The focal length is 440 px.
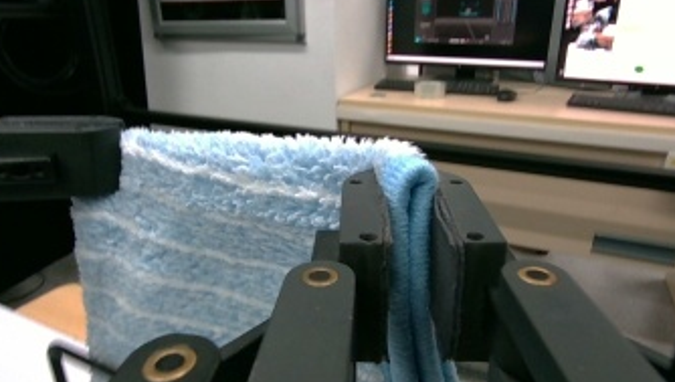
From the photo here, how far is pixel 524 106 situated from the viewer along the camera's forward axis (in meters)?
1.29

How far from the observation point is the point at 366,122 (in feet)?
4.52

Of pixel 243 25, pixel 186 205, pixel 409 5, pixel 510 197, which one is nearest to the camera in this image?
pixel 186 205

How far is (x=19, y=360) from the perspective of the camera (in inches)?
21.52

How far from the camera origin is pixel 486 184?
1.33 metres

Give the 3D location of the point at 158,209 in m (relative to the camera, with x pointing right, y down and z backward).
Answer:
(-0.064, 0.006, -0.162)

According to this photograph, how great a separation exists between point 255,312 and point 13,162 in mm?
90

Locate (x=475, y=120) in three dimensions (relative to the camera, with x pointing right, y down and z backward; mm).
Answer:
(393, -201, -1216)

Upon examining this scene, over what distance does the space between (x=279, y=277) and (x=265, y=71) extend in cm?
143.2

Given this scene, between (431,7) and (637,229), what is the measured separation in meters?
1.02

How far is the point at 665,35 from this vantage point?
1.21 meters

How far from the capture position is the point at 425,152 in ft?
3.35

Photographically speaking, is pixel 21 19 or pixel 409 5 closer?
pixel 21 19

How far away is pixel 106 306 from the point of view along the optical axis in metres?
0.17

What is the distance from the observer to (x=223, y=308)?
0.503 feet

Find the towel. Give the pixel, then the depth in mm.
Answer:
(231,229), 148 mm

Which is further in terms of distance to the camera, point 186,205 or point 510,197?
point 510,197

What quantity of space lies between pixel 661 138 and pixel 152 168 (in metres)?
1.24
